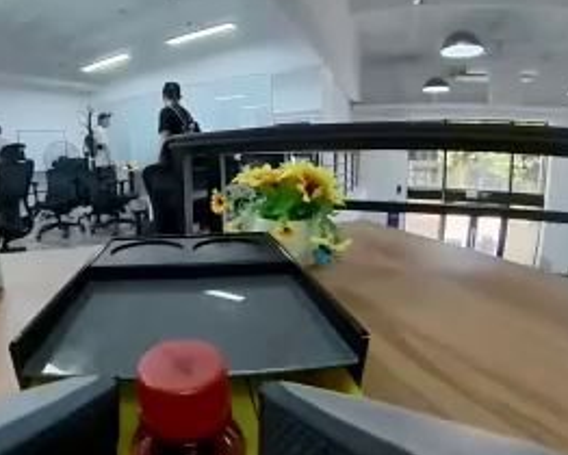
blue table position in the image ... not in view
more distant: the red cap or pixel (449, 22) ... pixel (449, 22)
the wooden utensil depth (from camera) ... not in view
pixel (233, 94) camera depth ... 5.21 m
